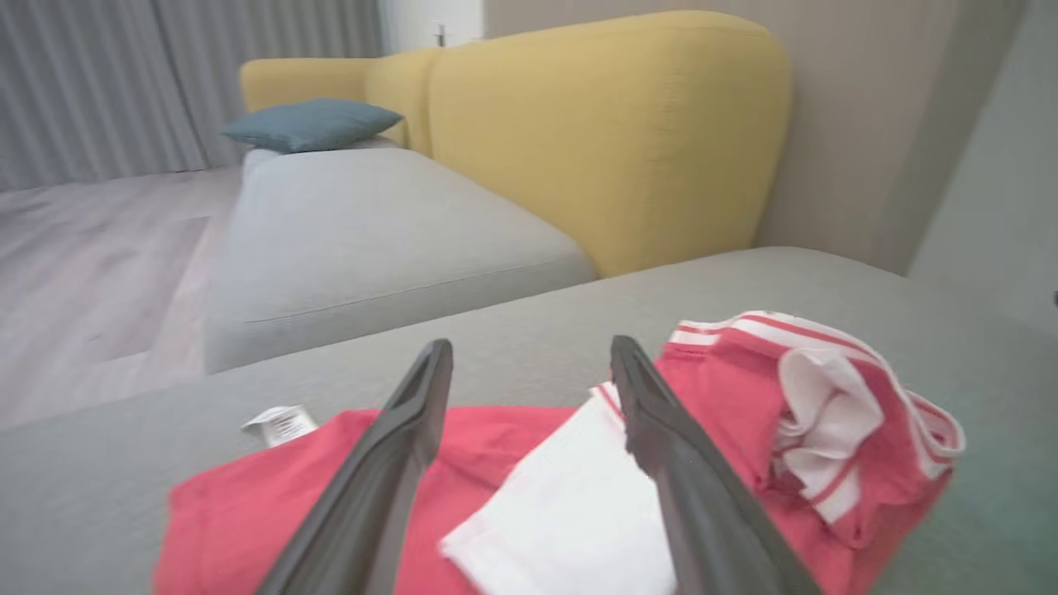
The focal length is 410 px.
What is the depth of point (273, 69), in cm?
218.5
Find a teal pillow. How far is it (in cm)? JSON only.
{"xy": [317, 125], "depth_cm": 137.0}
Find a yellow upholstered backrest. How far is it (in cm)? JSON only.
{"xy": [612, 118], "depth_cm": 62.1}
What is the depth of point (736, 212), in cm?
68.9
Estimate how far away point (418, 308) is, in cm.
53.7
